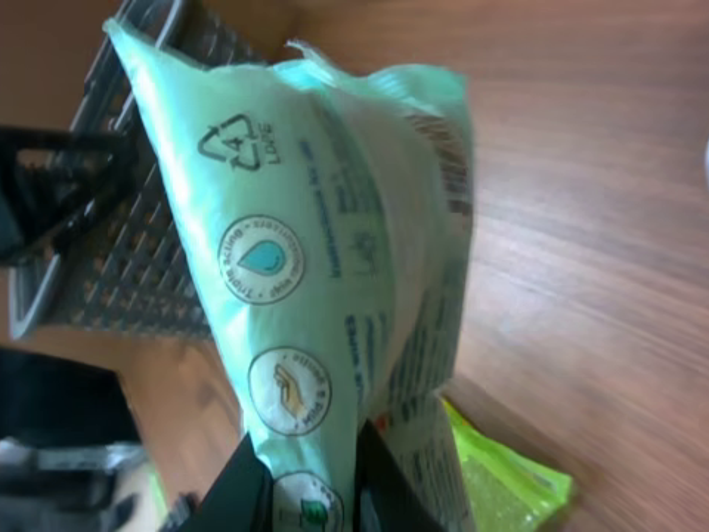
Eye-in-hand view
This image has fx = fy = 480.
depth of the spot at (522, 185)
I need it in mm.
449
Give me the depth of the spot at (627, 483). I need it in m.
0.328
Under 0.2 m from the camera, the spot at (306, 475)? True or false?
True
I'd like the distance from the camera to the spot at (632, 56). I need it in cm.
41.4
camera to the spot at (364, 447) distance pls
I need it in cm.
7.8
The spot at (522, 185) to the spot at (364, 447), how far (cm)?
41.3
